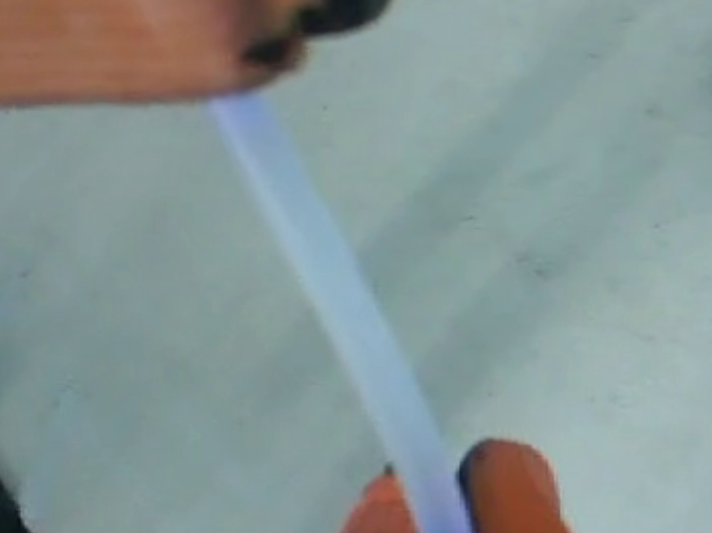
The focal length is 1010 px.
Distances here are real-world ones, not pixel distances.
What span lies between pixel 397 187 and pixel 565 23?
4.41 inches

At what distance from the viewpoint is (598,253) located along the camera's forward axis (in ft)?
1.29

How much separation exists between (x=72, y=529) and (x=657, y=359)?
269mm

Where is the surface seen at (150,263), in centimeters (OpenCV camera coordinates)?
(-10.4, -0.2, 53.3)

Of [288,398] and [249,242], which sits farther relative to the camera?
[249,242]

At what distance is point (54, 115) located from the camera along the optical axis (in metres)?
0.66

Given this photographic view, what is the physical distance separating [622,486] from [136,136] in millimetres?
371

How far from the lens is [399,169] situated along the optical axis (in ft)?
1.56

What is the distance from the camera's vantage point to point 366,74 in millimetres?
525

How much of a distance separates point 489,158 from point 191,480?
19.0cm

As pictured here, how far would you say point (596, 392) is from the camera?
36.3cm

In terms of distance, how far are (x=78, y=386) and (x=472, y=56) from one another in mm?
251

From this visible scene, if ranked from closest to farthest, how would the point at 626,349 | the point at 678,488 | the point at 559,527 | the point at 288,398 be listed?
the point at 559,527 < the point at 678,488 < the point at 626,349 < the point at 288,398

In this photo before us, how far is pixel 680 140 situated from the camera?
40.1 cm

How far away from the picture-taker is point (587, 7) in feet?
1.54

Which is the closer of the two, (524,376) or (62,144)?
(524,376)

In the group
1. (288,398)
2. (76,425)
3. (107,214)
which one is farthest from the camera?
(107,214)

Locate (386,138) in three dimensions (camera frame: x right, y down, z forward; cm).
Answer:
(1.5, -6.2, 49.1)

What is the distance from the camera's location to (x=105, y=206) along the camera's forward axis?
57.9 centimetres

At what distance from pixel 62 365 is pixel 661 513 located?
1.045ft

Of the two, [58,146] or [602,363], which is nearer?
[602,363]

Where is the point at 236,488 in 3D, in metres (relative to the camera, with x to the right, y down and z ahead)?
(-0.049, 0.092, 0.428)

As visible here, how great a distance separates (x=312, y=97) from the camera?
538 mm
